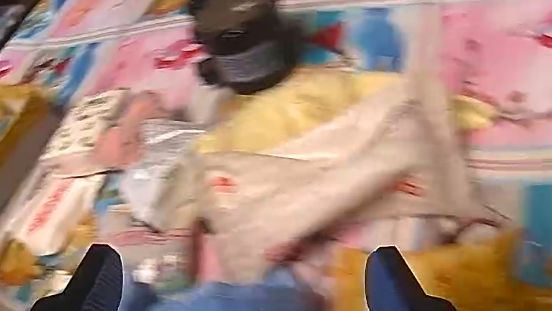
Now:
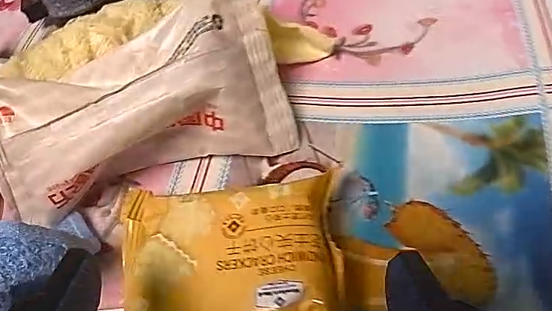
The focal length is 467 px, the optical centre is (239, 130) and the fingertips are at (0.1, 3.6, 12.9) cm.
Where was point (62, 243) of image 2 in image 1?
[302, 300]
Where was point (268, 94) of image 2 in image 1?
[451, 163]
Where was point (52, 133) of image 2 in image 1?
[271, 202]
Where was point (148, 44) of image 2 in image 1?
[351, 122]
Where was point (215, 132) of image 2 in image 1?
[409, 197]
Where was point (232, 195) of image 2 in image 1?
[441, 254]
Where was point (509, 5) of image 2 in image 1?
out of view
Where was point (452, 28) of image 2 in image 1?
out of view
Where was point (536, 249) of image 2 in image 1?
out of view
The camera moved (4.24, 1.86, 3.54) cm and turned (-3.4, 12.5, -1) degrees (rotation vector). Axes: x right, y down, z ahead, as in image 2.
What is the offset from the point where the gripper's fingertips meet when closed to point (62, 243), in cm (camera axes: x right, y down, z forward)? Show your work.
Match in image 1: (302, 300)
Lens distortion: too large to triangulate
Depth ≈ 14.8 cm
Right of the camera ≈ -6.1 cm
Down from the camera ≈ 3.8 cm
From the fingertips = (right, down, depth) - fingertips = (-6.1, 3.8, 14.8) - (0.1, 3.6, 12.9) = (-6.2, 0.2, 1.9) cm
Is that point where the fingertips would close? no
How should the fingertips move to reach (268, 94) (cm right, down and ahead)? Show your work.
Match in image 1: (451, 163)
Lens distortion: too large to triangulate
Depth ≈ 18.2 cm
Right of the camera = (x - centre x) · depth / focal length = (268 - 239) · 18.2 / 467 = 1.1 cm
Down from the camera = (y - centre y) · depth / focal length = (94 - 130) · 18.2 / 467 = -1.4 cm
From the fingertips = (right, down, depth) - fingertips = (1.1, -1.4, 18.2) - (0.1, 3.6, 12.9) = (1.0, -5.0, 5.3) cm
Is that point where the fingertips would close? no
